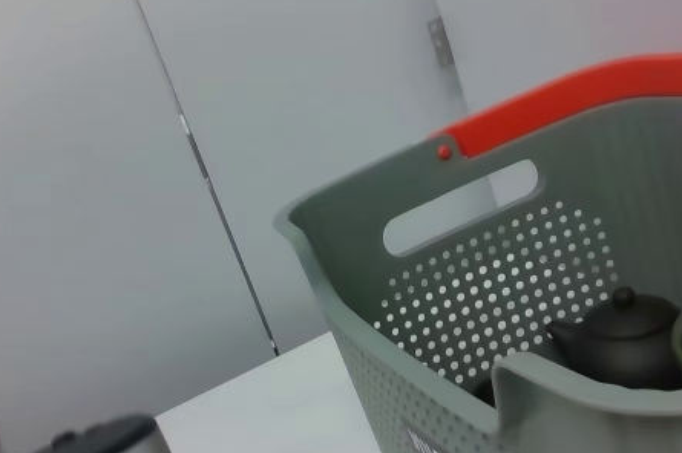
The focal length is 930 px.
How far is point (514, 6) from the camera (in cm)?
75.4
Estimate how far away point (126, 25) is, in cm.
82.1
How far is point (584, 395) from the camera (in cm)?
25.6
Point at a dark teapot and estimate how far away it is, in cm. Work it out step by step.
Location: (619, 346)
Edges: (554, 338), (670, 338)
Apparent size = 670 − 554 = 116 px
True size ≈ 7.2 cm
Depth = focal length × true size ÷ apparent size = 930 × 7.2 ÷ 116 = 57.7 cm
